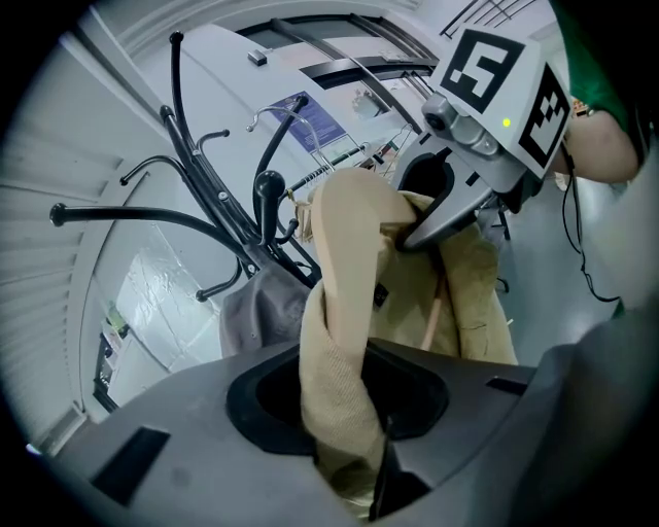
How far back from the lens is the spot at (x=402, y=183)? Answer in cm.
From the lens, the spot at (x=402, y=183) is about 14.3 cm away.
How far apart are the spot at (x=300, y=287) and the spot at (x=199, y=330) in real space, point to point? Answer in cm.
Measured in 3D, the distance from the spot at (x=300, y=287) to the spot at (x=199, y=330) is 45.9 cm.
Which of the two, the spot at (x=300, y=287) or the spot at (x=312, y=190), is further from the camera?
In this photo, of the spot at (x=300, y=287) and the spot at (x=312, y=190), the more distant one is the spot at (x=312, y=190).
